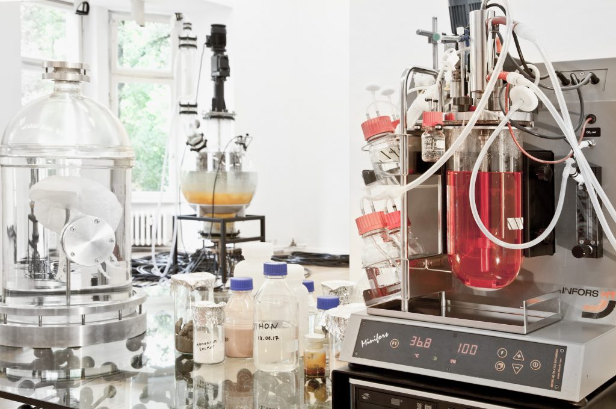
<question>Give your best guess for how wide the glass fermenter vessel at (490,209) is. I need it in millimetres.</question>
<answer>133 millimetres.</answer>
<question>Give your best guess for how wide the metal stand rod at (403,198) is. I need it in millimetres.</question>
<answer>12 millimetres.</answer>
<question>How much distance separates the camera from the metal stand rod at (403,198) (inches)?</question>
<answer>66.3 inches.</answer>
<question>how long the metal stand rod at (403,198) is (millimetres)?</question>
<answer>426 millimetres.</answer>
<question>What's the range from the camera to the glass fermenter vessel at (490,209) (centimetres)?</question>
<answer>171.0 centimetres.</answer>
